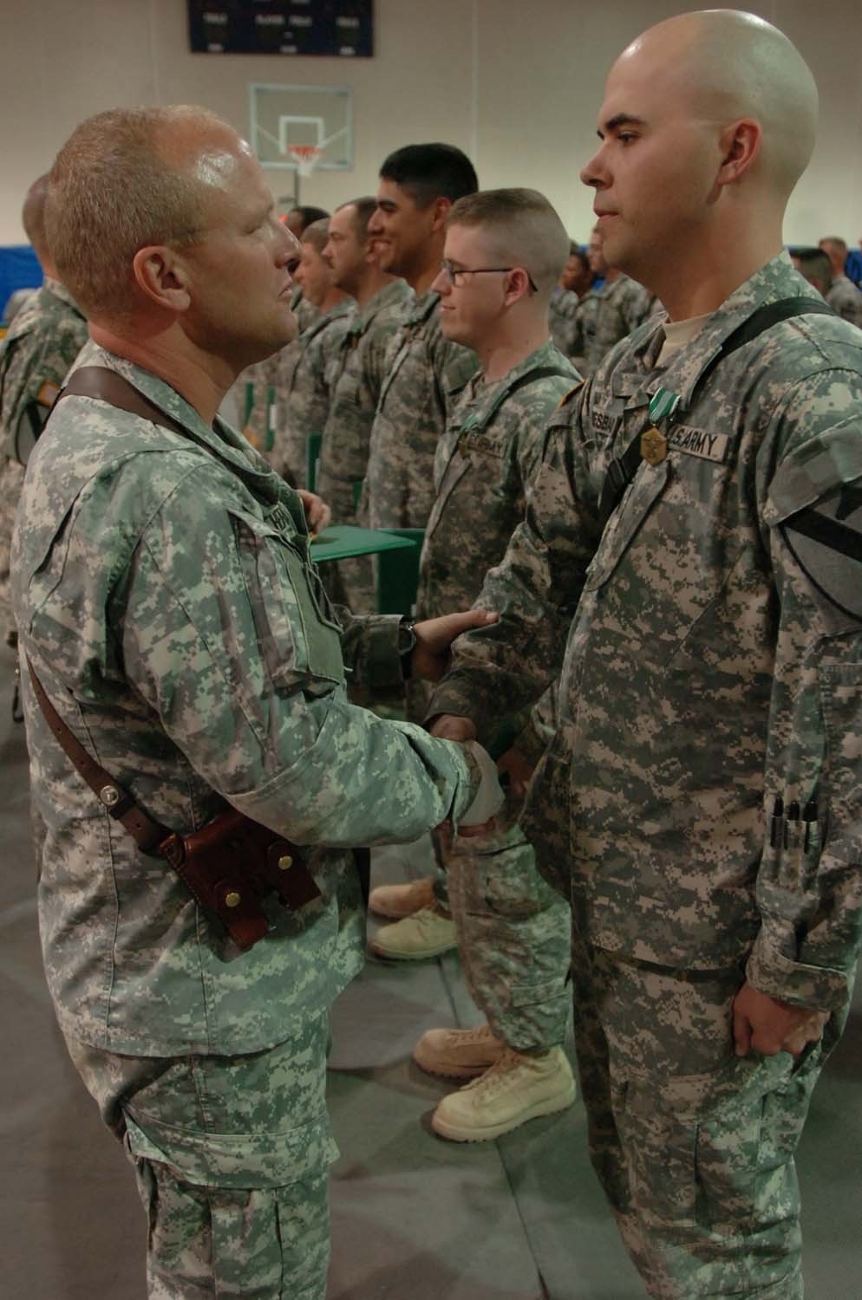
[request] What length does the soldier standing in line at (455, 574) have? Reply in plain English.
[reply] The maximum extent of the soldier standing in line at (455, 574) is roughly 1.76 m.
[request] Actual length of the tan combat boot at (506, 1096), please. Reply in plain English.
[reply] The longest measurement of the tan combat boot at (506, 1096) is around 0.27 m.
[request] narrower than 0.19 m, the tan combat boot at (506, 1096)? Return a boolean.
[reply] true
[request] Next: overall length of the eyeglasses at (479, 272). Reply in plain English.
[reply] The longest measurement of the eyeglasses at (479, 272) is around 0.18 m.
